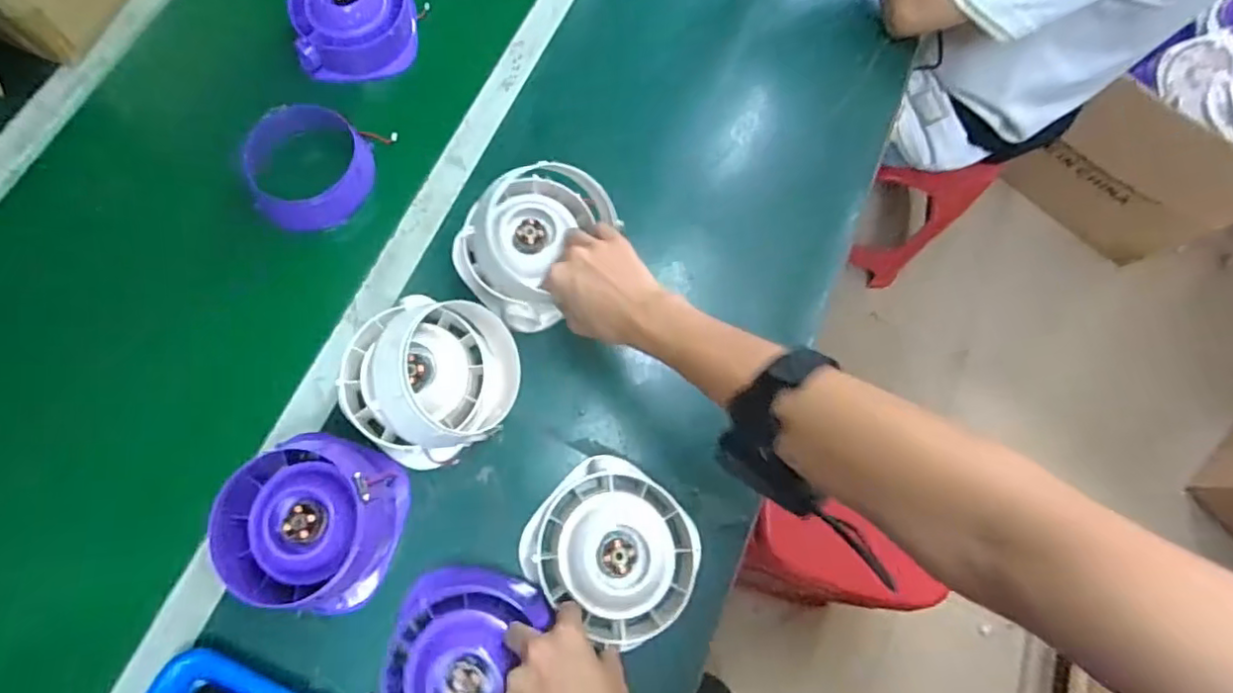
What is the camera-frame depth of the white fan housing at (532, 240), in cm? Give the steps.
Edges: (578, 167), (487, 308)
Real size across the view ≈ 15.9 cm
Apparent size = sqrt((578 - 487)^2 + (308 - 167)^2) = 168 px
Focal length ≈ 620 px
Distance from the camera = focal length * real size / apparent size = 620 * 15.9 / 168 = 58.7 cm
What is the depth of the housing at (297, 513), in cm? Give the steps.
Edges: (207, 521), (405, 521)
Real size across the view ≈ 16.3 cm
Apparent size = 405 - 207 = 198 px
Distance from the camera = focal length * real size / apparent size = 620 * 16.3 / 198 = 51.0 cm
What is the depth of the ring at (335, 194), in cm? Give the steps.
Edges: (239, 165), (375, 165)
Real size across the view ≈ 14.2 cm
Apparent size = 375 - 239 = 136 px
Distance from the camera = focal length * real size / apparent size = 620 * 14.2 / 136 = 64.7 cm
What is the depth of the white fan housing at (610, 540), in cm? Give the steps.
Edges: (548, 496), (682, 614)
Real size across the view ≈ 15.1 cm
Apparent size = sqrt((682 - 548)^2 + (614 - 496)^2) = 179 px
Distance from the camera = focal length * real size / apparent size = 620 * 15.1 / 179 = 52.3 cm
